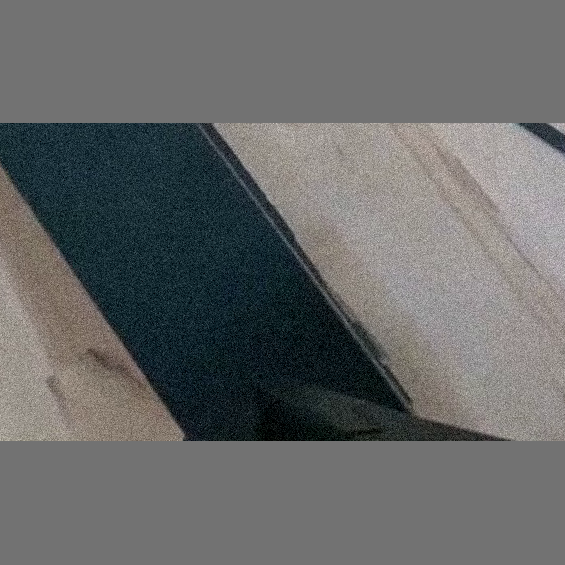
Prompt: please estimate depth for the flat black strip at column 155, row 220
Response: It's about 6.9 in away.

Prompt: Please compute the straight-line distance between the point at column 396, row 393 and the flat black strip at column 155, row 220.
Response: Looks like 3.7 in.

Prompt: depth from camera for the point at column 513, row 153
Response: 7.6 in or so.

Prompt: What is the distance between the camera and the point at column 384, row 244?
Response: 7.6 in or so.

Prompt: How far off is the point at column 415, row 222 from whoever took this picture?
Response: About 7.6 in from the camera.

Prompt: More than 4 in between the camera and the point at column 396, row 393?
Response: yes

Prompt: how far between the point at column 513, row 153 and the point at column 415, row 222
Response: My estimate is 1.5 in.

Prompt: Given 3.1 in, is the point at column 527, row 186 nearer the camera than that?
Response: no

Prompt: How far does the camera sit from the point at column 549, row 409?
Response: Maybe 6.9 in.

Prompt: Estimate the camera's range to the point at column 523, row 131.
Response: It's about 7.6 in away.

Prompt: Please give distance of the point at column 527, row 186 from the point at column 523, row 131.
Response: roughly 0.8 in

